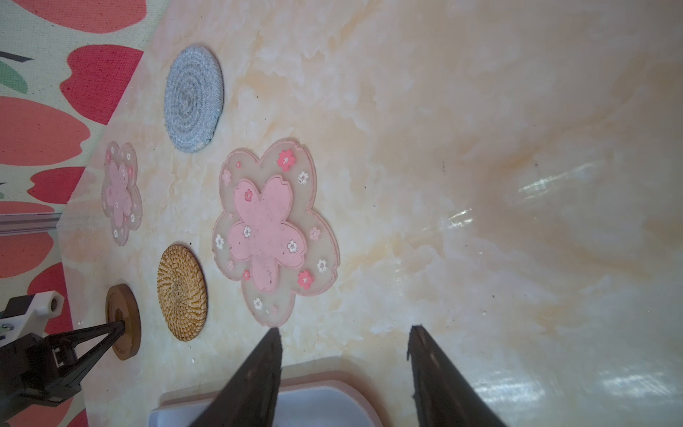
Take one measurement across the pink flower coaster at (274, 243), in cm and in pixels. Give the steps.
Physical size ~ 13.9 cm
Edge pixels: (246, 150), (292, 309)
Size in pixels = sqrt((292 - 246)**2 + (309 - 150)**2) = 166 px
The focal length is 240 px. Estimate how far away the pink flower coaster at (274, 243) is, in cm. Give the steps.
Distance = focal length * physical size / size in pixels = 240 * 13.9 / 166 = 20.1 cm
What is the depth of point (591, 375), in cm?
10.9
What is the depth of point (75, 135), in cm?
44.7
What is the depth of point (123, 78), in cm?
38.7
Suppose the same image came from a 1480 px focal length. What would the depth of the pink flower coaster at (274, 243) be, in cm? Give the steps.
Distance = focal length * physical size / size in pixels = 1480 * 13.9 / 166 = 123.9 cm
